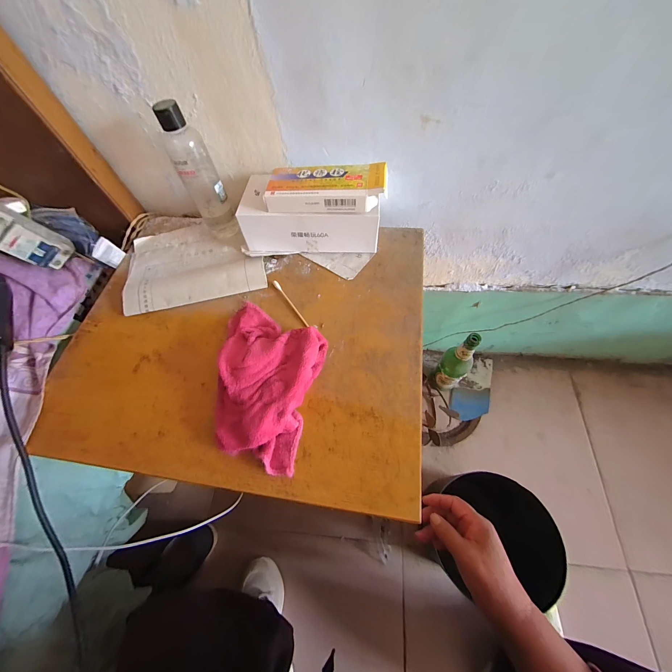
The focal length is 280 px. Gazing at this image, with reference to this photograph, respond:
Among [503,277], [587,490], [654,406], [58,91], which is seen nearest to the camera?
[58,91]

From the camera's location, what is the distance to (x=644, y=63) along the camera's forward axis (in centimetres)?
27.1

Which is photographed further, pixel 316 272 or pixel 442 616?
pixel 442 616

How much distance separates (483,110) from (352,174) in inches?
6.19

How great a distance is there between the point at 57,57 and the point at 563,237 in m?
0.702

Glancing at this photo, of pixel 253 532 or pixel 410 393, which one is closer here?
pixel 410 393

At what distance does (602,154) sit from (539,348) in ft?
1.956

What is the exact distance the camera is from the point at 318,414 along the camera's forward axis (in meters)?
0.299

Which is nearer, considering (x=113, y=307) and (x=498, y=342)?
(x=113, y=307)

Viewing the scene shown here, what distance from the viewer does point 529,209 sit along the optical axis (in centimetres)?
42.0

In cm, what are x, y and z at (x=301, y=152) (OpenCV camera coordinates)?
(-4.5, -23.9, 36.7)

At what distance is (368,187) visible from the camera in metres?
0.326

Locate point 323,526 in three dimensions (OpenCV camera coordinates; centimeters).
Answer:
(-3.0, 47.5, 70.3)

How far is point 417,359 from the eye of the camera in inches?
12.55

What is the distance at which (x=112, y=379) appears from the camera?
33.1 cm

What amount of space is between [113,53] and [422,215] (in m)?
0.410

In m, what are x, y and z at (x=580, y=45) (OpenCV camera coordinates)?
(0.231, -0.275, 0.267)

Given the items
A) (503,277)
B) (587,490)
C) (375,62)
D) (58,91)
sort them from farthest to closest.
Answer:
(587,490) > (503,277) > (58,91) > (375,62)

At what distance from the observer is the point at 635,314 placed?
2.006ft

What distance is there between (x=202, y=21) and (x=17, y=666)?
0.688 meters

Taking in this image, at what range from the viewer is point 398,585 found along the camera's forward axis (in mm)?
640

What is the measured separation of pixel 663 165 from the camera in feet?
1.177

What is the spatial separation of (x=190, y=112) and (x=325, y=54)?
173 mm
